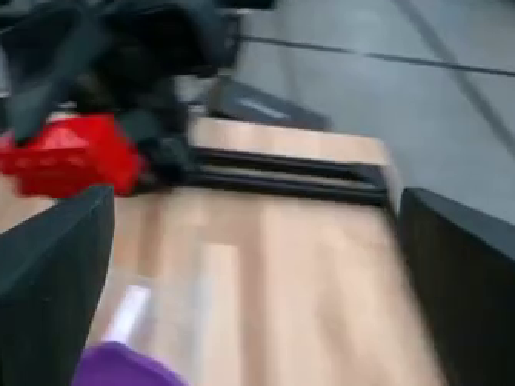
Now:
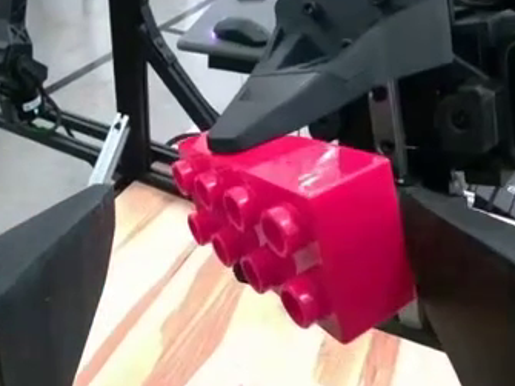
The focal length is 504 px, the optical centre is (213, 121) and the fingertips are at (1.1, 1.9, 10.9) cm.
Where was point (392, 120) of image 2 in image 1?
[96, 81]
